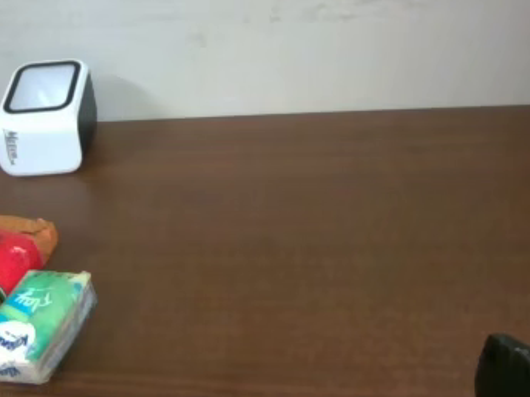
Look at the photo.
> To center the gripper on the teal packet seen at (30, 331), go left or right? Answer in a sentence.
Compared with the jaws, the teal packet seen at (30, 331) is off to the left.
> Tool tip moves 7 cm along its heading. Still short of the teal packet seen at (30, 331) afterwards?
Yep
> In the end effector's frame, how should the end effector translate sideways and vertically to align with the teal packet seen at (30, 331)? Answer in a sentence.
The in-plane displacement from the gripper axis to the teal packet seen at (30, 331) amounts to 12.1 cm left and 13.9 cm down.
